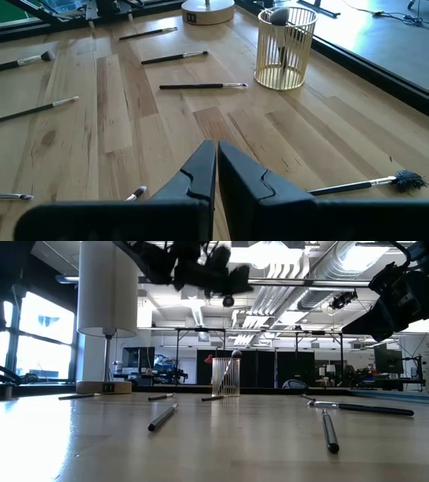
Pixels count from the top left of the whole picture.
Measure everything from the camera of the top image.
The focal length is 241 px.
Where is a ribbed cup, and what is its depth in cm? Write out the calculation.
Location: (285, 47)
Endpoints: (283, 90), (288, 7)
Span in pixels = √((288 − 283)² + (90 − 7)²) = 83 px
Real span ≈ 11.6 cm
Distance from the camera = focal length × real span / span in pixels = 241 × 11.6 / 83 = 33.7 cm
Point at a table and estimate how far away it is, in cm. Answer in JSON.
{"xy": [310, 145], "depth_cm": 28.0}
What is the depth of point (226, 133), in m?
0.306
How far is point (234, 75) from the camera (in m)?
0.409
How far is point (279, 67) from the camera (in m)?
0.359
